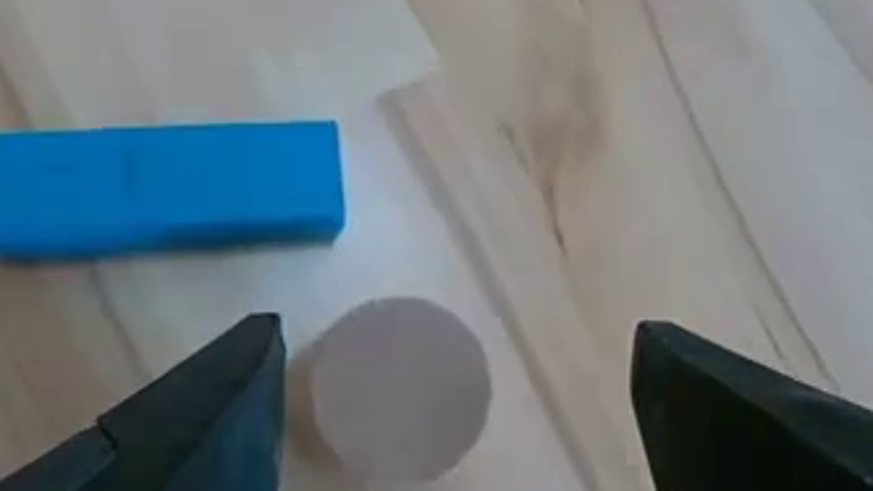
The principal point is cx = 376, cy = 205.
Operator: Relative to the camera, where is the plain wooden cylinder? Axes are x right, y down, z forward; units are cm.
Robot: (0.1, 2.7, 14.0)
